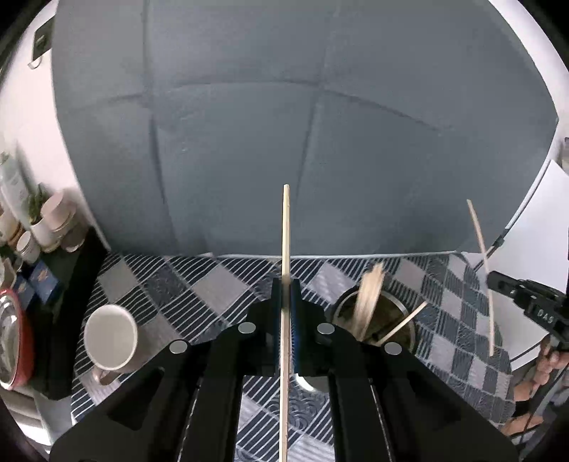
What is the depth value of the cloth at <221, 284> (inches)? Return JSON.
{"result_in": 14.7}
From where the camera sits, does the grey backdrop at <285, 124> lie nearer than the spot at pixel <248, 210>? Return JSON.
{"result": true}
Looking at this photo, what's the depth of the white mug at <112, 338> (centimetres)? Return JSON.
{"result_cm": 22.3}
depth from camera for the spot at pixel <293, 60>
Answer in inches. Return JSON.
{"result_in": 7.2}
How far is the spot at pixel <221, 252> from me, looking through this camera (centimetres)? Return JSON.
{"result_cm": 40.9}
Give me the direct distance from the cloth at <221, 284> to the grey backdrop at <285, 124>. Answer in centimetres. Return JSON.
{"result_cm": 28.3}
